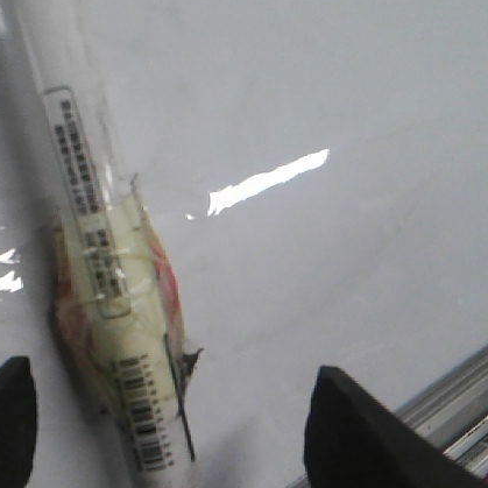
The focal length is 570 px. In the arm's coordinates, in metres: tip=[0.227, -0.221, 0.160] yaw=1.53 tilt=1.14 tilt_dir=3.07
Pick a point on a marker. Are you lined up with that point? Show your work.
Marker: pixel (119, 320)
Where the gripper would land if lowered straight down: (170, 405)
Error right in the picture ~ -0.011 m
Error up in the picture ~ 0.007 m
Picture right, in the arm's axes = (cos(yaw), sin(yaw)) = (cos(1.53), sin(1.53)) = (0.041, 0.999)
Picture up, in the arm's axes = (-sin(yaw), cos(yaw)) = (-0.999, 0.041)
Move = error right * picture right + error up * picture up = -0.011 * (0.041, 0.999) + 0.007 * (-0.999, 0.041) = (-0.007, -0.011) m
Goal = tip + move = (0.227, -0.221) + (-0.007, -0.011) = (0.220, -0.232) m
Distance to move = sqrt((-0.007)**2 + (-0.011)**2) = 0.013 m
Lined up (within 0.02 m)? 0.013 < 0.02, so yes
